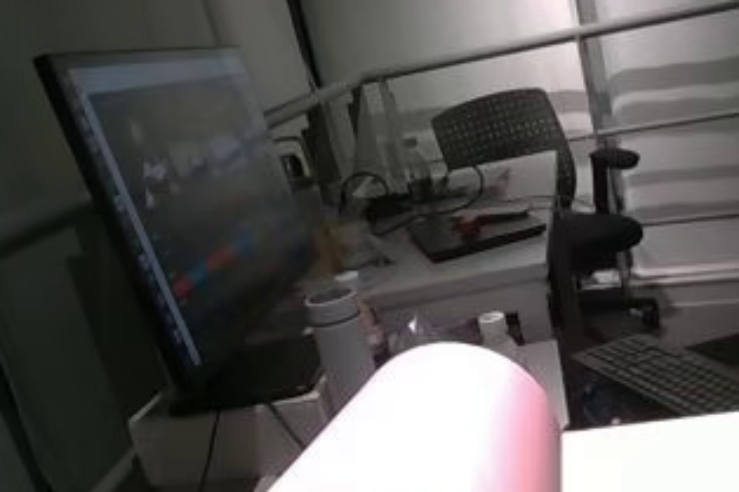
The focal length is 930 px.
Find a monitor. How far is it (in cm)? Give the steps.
Pixel: (165, 130)
Edge pixels: (133, 52), (254, 328)
Span in pixels = √((254 − 133)² + (328 − 52)²) = 301 px
Real span ≈ 35.9 cm
Depth = focal length × real span / span in pixels = 930 × 35.9 / 301 = 110.9 cm
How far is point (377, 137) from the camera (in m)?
3.269
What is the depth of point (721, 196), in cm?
311.7
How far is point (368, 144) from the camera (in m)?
3.276
